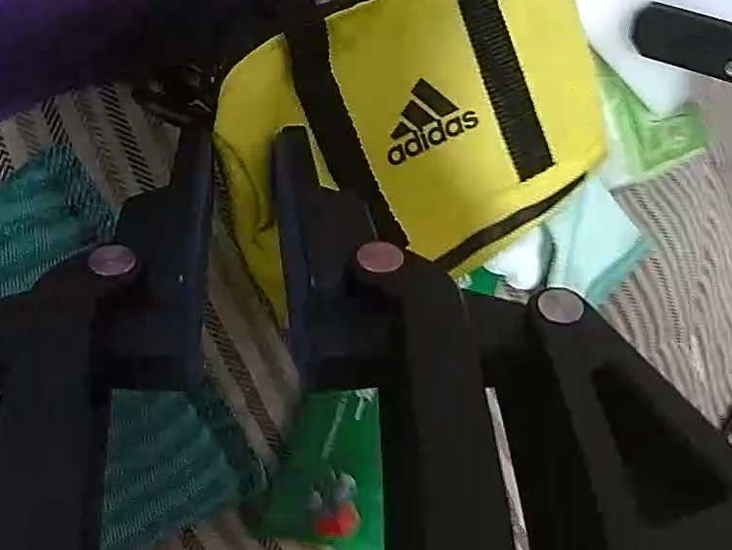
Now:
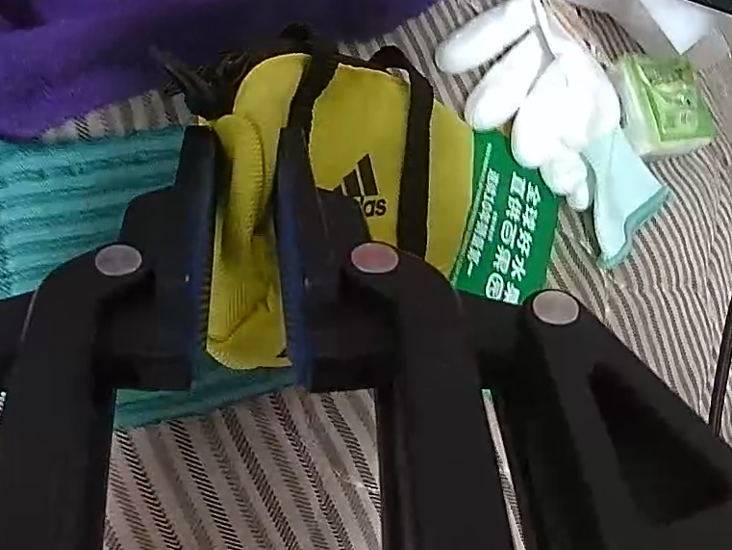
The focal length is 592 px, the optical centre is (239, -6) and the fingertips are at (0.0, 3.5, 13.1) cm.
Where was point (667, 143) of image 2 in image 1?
[650, 169]
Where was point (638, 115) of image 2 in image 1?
[614, 139]
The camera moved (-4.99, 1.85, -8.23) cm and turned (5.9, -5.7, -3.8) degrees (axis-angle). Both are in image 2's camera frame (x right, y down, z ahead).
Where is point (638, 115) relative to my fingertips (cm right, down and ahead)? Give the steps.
Same point in image 1: (614, 139)
Lens distortion: significant, but it mostly cancels in the depth
With the camera's turn undone = (614, 139) rotated by (-5.9, 5.7, 3.8) degrees = (704, 249)
Shift in y = 249 − 115 = 134 px
Pixels from centre = 249 − (-6) = 255 px
Depth = (focal length × move down − pixels from centre × move ahead) ÷ shift = (592 × 1.85 − 255 × (-8.23)) ÷ 134 = (1095.2 − (-2098.65)) ÷ 134 = 3193.85 ÷ 134 = 23.8 cm
Right of the camera ≈ 19.5 cm
Down from the camera ≈ 5.9 cm
Offset = (right, down, depth) − fingertips = (19.5, 5.9, 23.8) − (0.0, 3.5, 13.1) = (19.5, 2.4, 10.7) cm
Would closing now pinch that exact spot? no
